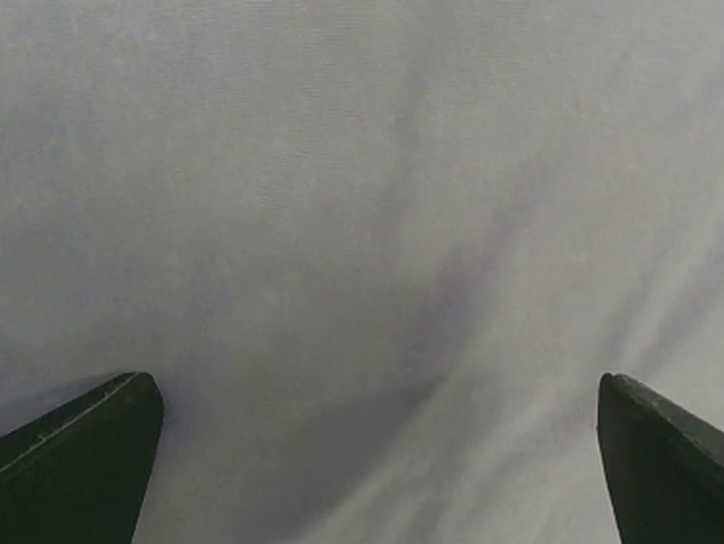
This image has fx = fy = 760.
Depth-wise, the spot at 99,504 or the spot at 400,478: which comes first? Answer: spot at 99,504
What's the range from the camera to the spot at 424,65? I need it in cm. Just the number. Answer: 17
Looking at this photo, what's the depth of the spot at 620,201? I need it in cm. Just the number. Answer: 19
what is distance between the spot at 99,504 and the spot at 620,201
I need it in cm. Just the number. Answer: 14
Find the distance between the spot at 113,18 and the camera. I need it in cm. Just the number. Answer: 14
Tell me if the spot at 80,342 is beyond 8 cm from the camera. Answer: yes
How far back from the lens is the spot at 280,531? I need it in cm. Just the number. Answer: 17
